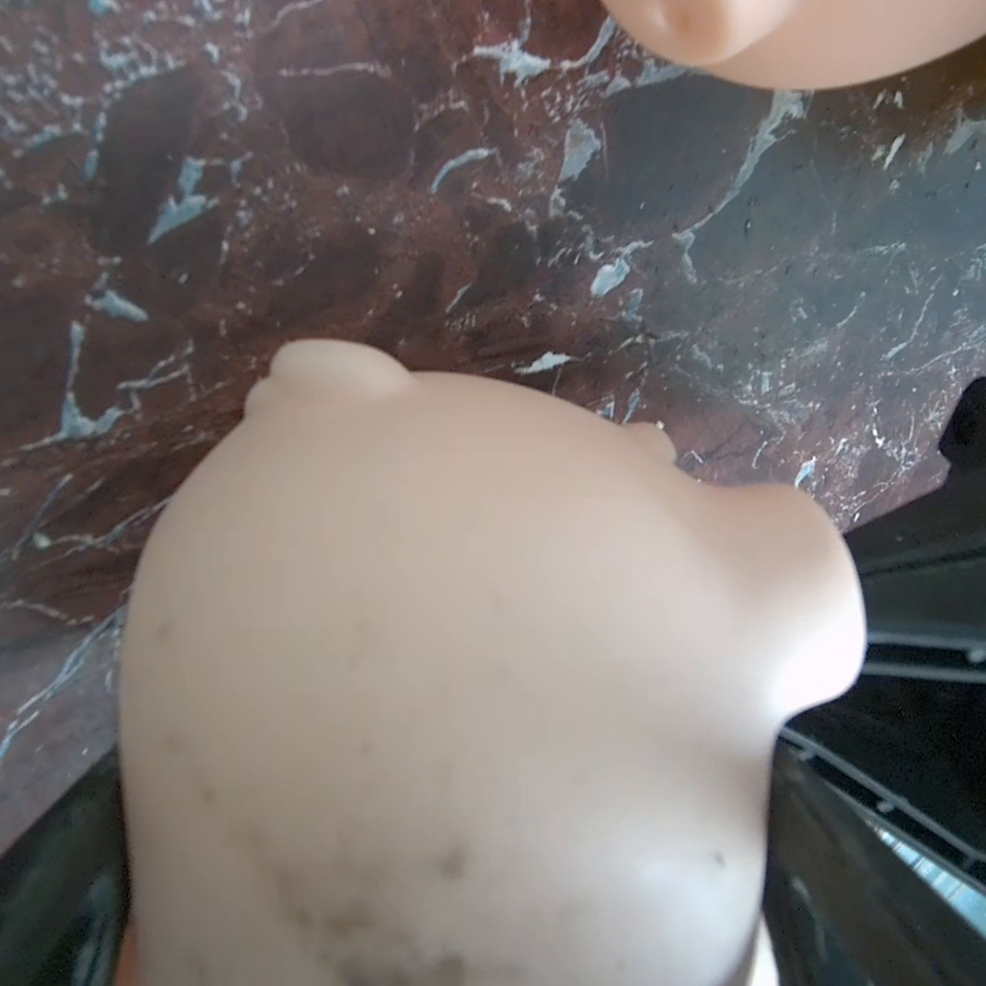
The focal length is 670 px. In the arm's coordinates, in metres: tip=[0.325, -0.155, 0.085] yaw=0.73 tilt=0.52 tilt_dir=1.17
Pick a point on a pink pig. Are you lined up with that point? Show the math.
Pink pig: pixel (447, 678)
Spot straight below the gripper: (439, 771)
Gap right in the image ~ -0.007 m
Gap up in the image ~ 0.028 m
Image right, in the arm's axes = (cos(yaw), sin(yaw)) = (cos(0.73), sin(0.73)) = (0.745, 0.667)
Image up, in the arm's axes = (-sin(yaw), cos(yaw)) = (-0.667, 0.745)
Move = gap right * image right + gap up * image up = -0.007 * (0.745, 0.667) + 0.028 * (-0.667, 0.745) = (-0.024, 0.016) m
Target = tip + move = (0.325, -0.155) + (-0.024, 0.016) = (0.301, -0.139) m
Distance to move = sqrt((-0.024)**2 + 0.016**2) = 0.029 m
Lined up (within 0.02 m)? 0.029 >= 0.02, so no
